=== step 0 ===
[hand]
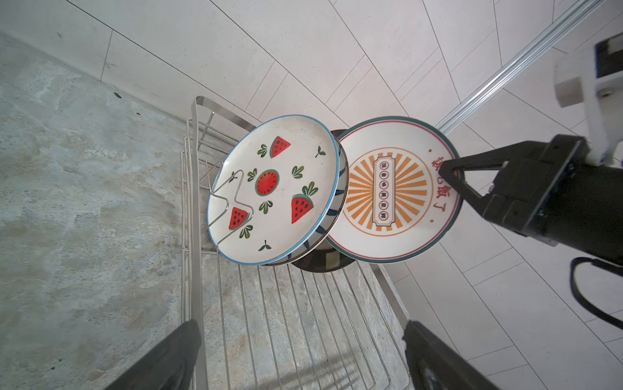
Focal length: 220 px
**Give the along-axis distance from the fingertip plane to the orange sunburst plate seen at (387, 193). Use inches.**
7.5

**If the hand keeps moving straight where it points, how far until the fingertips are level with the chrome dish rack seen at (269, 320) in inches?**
5.7

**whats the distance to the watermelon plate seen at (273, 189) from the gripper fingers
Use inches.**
8.5

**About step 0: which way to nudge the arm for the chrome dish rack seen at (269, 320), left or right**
left

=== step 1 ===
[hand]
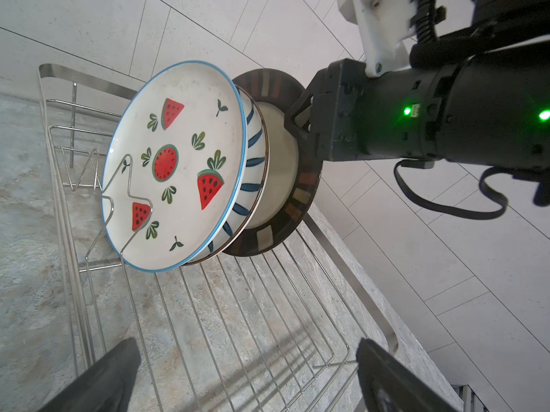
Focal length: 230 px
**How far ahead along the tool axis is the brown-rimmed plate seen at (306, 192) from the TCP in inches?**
6.9

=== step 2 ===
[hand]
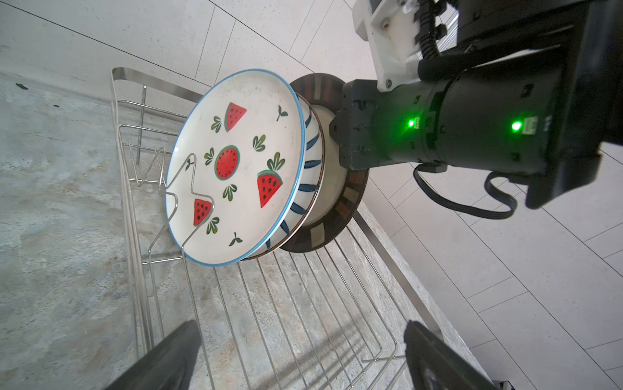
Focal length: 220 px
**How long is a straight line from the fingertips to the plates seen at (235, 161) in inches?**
7.8

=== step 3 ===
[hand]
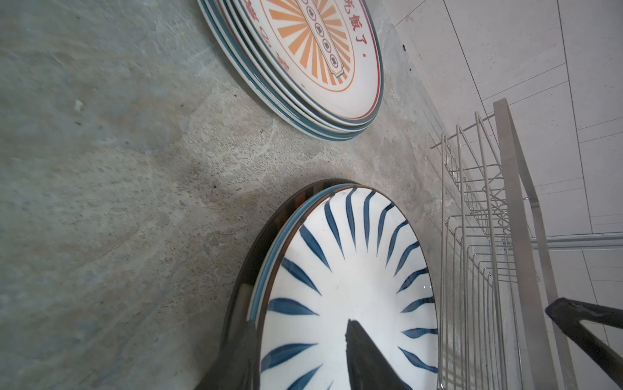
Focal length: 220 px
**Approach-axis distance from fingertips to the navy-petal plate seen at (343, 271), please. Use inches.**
2.7

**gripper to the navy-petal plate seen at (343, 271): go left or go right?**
right

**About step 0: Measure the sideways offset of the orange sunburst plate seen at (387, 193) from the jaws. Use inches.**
right 4.4

